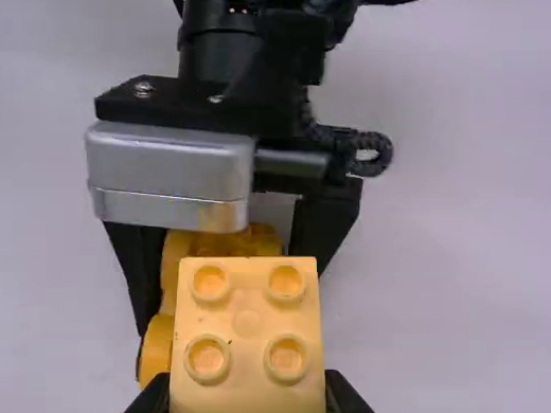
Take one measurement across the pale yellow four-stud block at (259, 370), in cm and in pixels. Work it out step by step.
Physical size ~ 3.2 cm
Edges: (171, 370), (323, 370)
Size in pixels = 323 - 171 = 152 px
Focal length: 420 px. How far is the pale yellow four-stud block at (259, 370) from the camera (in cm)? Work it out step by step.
Depth = focal length * physical size / size in pixels = 420 * 3.2 / 152 = 8.8 cm
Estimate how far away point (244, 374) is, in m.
0.086
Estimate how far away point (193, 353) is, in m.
0.087
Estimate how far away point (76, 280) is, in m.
0.219
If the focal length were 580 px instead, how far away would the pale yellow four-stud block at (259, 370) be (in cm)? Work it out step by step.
Depth = focal length * physical size / size in pixels = 580 * 3.2 / 152 = 12.2 cm
